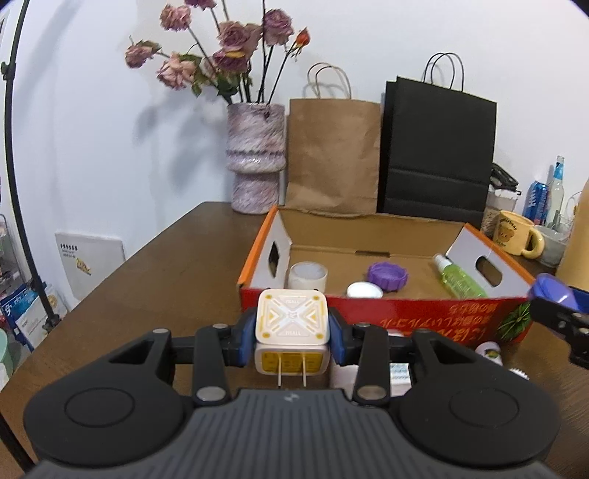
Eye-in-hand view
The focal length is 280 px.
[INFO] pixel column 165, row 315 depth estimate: 28 centimetres
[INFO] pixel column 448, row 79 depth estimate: 52 centimetres
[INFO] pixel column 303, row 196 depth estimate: 62 centimetres
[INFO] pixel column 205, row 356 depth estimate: 8 centimetres
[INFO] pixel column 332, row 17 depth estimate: 49 centimetres
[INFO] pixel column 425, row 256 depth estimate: 44 centimetres
